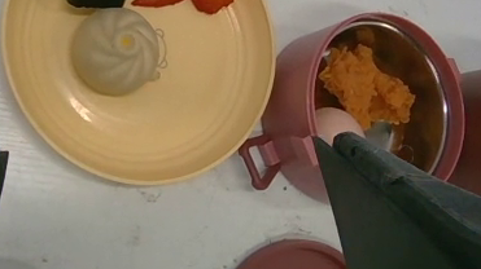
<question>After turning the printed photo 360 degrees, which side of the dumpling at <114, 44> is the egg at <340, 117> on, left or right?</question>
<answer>right</answer>
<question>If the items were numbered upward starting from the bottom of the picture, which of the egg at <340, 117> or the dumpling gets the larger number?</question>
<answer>the dumpling</answer>
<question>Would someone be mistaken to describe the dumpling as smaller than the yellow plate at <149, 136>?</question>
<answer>no</answer>
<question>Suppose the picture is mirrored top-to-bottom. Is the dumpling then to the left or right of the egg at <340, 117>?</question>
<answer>left</answer>
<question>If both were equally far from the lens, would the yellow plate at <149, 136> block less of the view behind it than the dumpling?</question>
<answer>no</answer>
